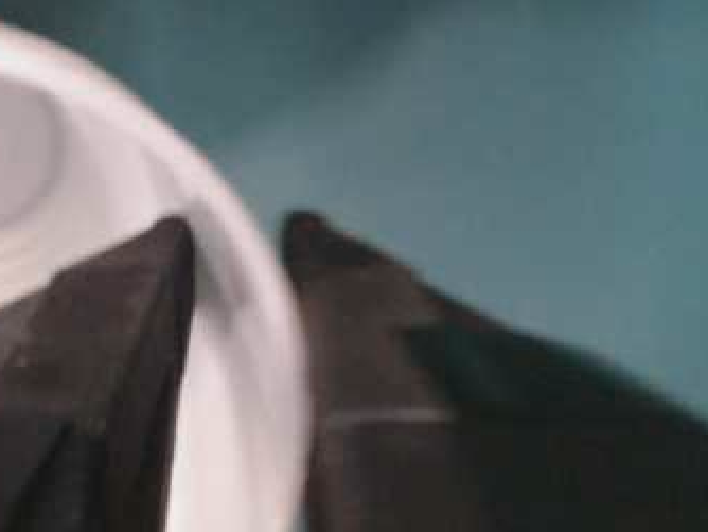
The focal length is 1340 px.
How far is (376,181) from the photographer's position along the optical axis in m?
0.202

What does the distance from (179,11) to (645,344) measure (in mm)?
93

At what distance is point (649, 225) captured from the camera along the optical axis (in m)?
0.209

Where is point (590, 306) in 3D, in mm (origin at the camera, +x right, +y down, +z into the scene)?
(38, 6, 214)

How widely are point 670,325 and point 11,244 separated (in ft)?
0.345

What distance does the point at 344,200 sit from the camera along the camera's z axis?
0.203 meters

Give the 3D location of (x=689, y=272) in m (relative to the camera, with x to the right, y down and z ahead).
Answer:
(0.053, 0.001, 0.214)

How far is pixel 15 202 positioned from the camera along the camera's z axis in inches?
7.31

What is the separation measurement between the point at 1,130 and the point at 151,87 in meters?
0.023

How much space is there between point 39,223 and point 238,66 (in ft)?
0.119

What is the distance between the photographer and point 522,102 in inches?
7.82

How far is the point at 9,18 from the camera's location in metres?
0.185

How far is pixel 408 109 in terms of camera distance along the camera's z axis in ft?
0.648

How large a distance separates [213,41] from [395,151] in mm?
32

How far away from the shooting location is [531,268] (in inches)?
8.29

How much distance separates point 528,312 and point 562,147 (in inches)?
1.11

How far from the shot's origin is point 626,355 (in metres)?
0.219

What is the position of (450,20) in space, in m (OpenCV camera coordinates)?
(0.014, -0.035, 0.192)
